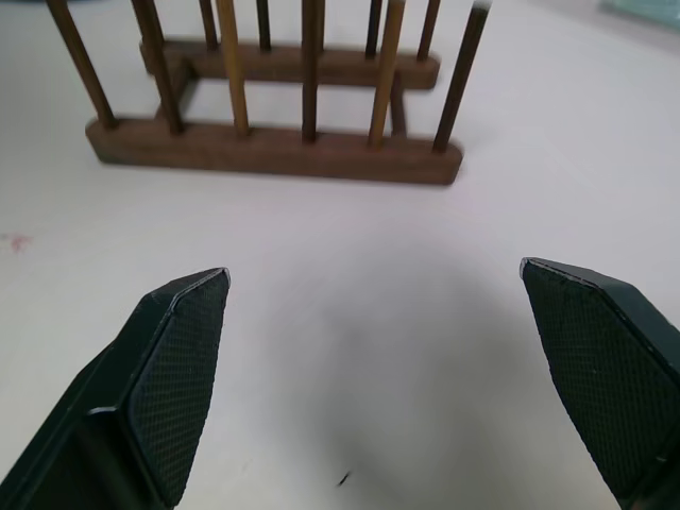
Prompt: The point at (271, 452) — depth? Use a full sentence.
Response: Measured from the camera, the point at (271, 452) is 14.1 cm away.

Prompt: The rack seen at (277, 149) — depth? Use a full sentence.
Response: Measured from the camera, the rack seen at (277, 149) is 22.4 cm away.

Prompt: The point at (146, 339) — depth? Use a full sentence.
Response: Measured from the camera, the point at (146, 339) is 6.5 cm away.

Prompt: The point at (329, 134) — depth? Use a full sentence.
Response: Measured from the camera, the point at (329, 134) is 23.4 cm away.

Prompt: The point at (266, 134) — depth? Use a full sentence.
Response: Measured from the camera, the point at (266, 134) is 23.1 cm away.

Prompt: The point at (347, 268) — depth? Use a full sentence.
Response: Measured from the camera, the point at (347, 268) is 18.9 cm away.

